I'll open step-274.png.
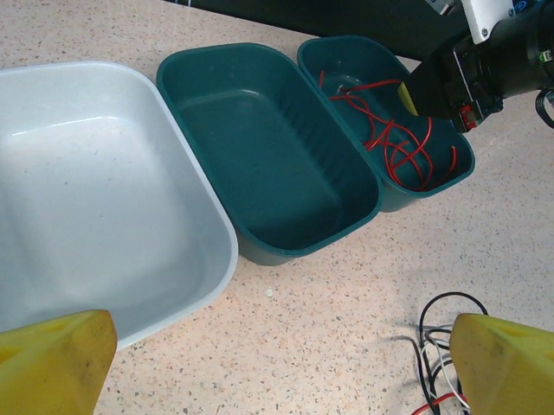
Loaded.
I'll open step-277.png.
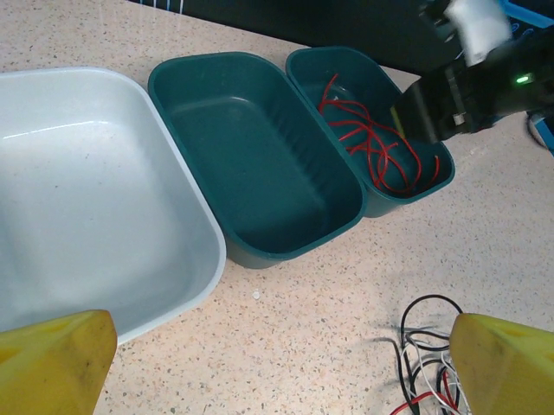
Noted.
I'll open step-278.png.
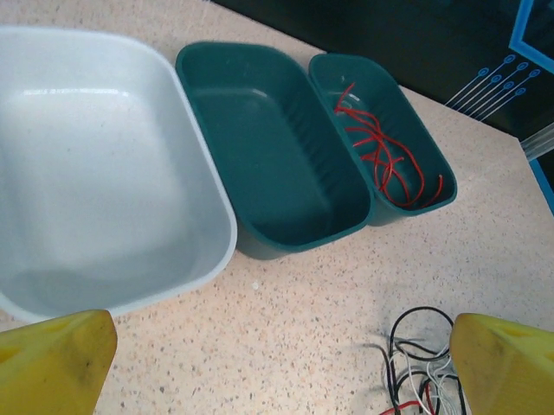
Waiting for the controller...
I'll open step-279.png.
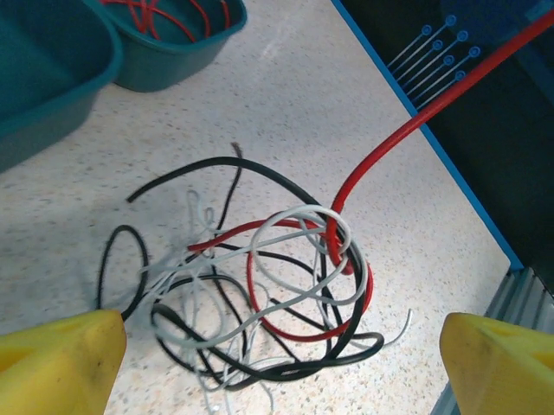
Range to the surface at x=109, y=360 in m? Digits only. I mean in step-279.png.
0.087
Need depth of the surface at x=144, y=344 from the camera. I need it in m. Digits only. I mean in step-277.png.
0.275
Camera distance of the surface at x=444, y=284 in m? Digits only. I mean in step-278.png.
0.444
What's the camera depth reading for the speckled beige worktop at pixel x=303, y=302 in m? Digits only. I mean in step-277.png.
0.340
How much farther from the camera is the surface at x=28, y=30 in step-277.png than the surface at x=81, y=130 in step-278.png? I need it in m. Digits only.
0.073
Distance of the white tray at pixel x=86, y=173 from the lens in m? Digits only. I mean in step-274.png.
0.317
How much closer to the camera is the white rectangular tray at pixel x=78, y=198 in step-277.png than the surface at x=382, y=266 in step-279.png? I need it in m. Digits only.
0.061
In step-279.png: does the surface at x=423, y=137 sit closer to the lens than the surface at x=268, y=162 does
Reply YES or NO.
NO
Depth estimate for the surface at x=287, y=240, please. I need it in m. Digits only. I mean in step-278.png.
0.360
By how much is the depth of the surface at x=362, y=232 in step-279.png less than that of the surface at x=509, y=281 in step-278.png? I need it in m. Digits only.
0.130
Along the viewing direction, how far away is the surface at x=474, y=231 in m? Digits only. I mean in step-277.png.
0.479
